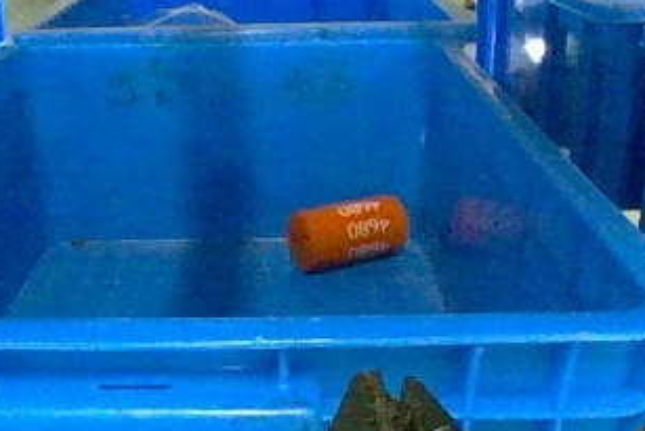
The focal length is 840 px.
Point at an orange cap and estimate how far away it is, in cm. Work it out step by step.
Position in the image: (343, 234)
Endpoints: (291, 244), (408, 221)
Span in the image = √((408 − 291)² + (244 − 221)²) = 119 px
Physical span ≈ 8.9 cm
Depth = focal length × physical span / span in the image = 840 × 8.9 / 119 = 62.8 cm
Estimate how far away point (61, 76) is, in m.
0.627
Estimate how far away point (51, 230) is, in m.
0.661
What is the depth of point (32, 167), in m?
0.630
